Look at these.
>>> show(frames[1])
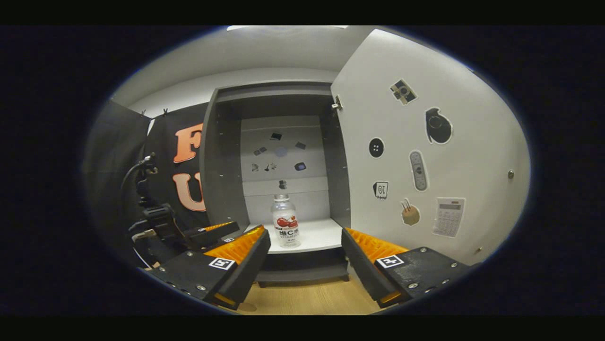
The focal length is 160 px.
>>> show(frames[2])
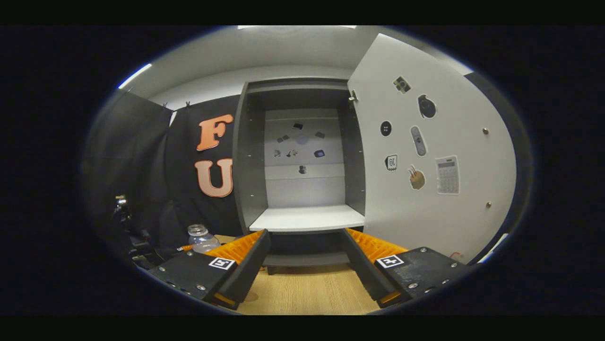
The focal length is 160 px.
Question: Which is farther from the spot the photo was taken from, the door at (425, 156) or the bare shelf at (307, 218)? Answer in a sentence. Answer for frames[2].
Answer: Seen from the camera, of the door at (425, 156) and the bare shelf at (307, 218) the further one is the bare shelf.

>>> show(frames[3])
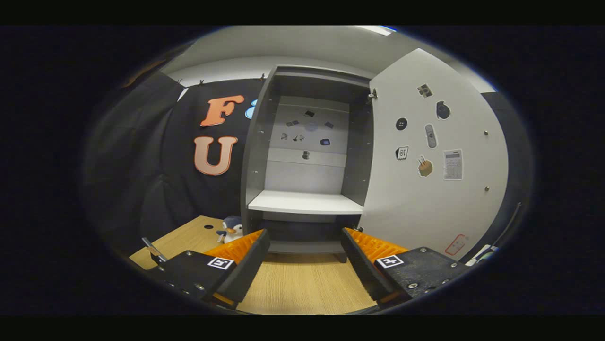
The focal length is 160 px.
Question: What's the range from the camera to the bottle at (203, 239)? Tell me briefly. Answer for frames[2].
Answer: The bottle at (203, 239) is at a depth of 366 mm.

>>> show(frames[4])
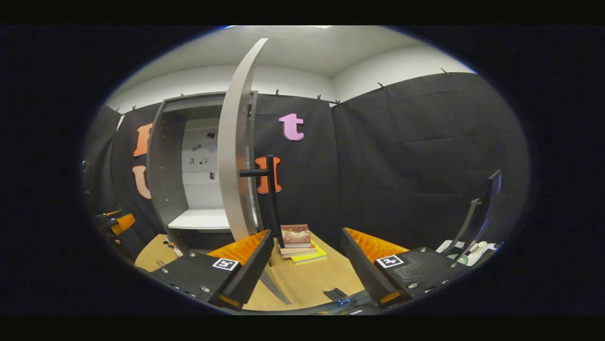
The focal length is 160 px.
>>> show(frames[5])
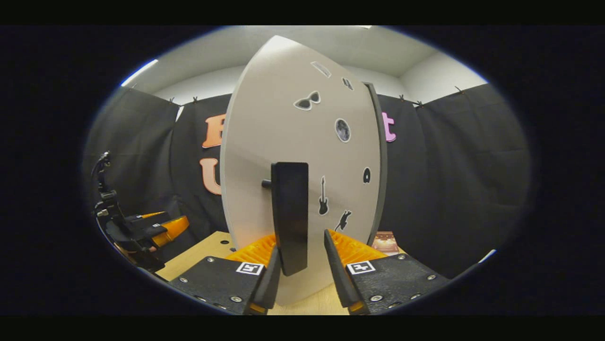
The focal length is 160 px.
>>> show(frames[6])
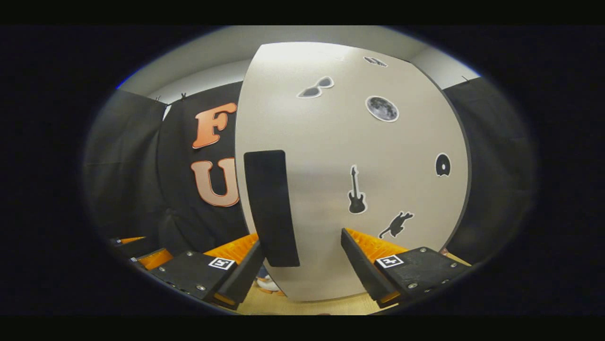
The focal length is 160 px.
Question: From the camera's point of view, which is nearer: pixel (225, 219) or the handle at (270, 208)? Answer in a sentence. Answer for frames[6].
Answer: Of pixel (225, 219) and the handle at (270, 208), the lower depth value goes to the handle at (270, 208).

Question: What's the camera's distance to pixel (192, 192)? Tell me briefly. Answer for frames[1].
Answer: The camera sees pixel (192, 192) at a depth of 708 mm.

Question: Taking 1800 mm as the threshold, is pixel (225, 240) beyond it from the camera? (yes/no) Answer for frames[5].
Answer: No.

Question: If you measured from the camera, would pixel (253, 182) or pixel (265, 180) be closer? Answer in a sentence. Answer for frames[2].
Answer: Of the two, pixel (253, 182) and pixel (265, 180), the one nearest the camera is pixel (253, 182).

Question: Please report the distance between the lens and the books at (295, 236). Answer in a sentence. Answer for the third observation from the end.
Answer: In camera coordinates, the books at (295, 236) have a depth of 720 mm.

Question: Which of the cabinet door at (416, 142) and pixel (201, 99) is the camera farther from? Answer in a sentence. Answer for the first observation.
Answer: Out of the cabinet door at (416, 142) and pixel (201, 99), the one further from the camera is pixel (201, 99).

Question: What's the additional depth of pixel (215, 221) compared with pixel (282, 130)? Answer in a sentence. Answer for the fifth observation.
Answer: The front-to-back separation from pixel (282, 130) back to pixel (215, 221) is 696 mm.

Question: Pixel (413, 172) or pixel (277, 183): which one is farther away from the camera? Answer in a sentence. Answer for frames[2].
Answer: Of pixel (413, 172) and pixel (277, 183), the one farther from the camera is pixel (277, 183).

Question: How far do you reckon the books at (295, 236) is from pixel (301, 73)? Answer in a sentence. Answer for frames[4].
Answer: distance from the books at (295, 236) to pixel (301, 73) is roughly 2203 mm

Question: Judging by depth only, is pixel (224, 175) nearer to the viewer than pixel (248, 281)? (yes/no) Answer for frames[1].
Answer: No.

